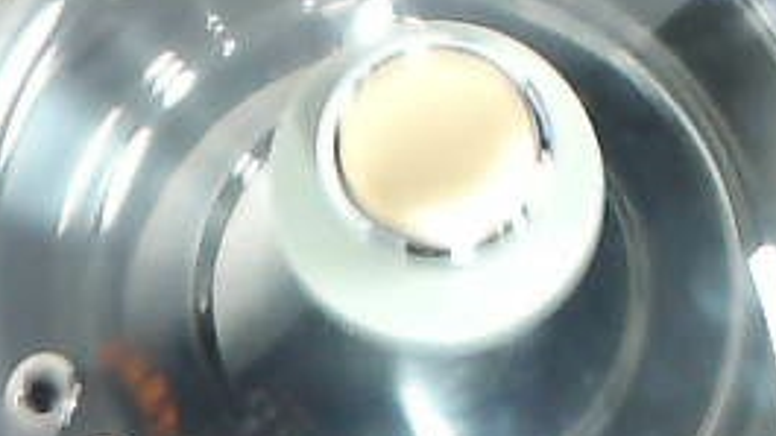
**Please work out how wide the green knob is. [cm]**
Roughly 7.1 centimetres.

